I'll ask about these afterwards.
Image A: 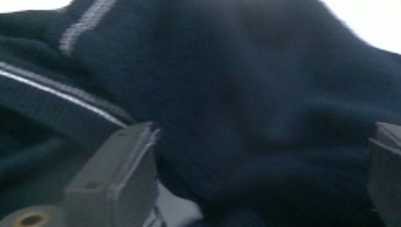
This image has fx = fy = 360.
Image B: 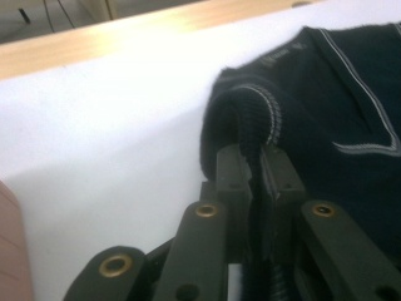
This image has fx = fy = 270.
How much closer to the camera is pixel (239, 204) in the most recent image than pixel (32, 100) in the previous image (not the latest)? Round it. 7 cm
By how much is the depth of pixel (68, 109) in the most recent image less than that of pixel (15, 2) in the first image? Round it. 9 cm
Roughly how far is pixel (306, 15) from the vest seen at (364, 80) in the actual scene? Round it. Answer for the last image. approx. 16 cm
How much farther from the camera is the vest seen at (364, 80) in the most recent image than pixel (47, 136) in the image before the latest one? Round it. 10 cm
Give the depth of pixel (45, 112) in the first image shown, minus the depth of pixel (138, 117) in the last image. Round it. -10 cm
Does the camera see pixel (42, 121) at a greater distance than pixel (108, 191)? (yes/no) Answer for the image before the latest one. yes
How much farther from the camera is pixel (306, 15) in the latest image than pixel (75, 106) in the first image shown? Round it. 20 cm
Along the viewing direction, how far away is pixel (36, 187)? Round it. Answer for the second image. approx. 20 cm
